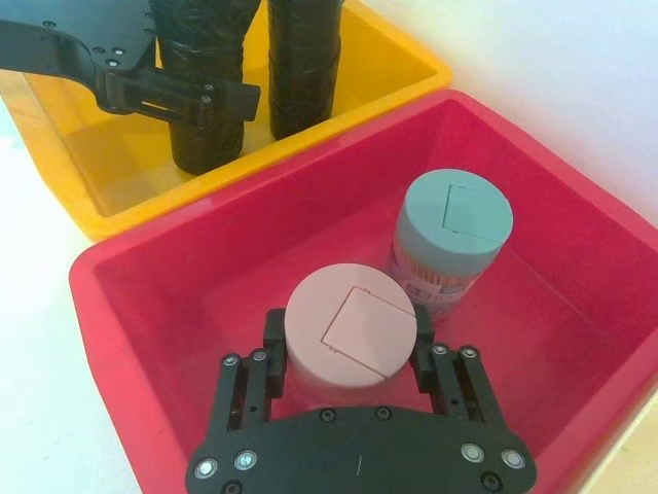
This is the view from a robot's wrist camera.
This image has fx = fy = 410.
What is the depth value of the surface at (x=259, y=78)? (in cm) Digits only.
34.2
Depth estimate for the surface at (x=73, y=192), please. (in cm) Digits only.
18.9
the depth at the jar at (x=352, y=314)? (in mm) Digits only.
155
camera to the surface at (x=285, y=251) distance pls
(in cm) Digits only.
25.7
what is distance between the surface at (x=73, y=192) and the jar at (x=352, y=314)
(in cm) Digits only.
14.3
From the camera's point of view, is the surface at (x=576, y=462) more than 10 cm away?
yep
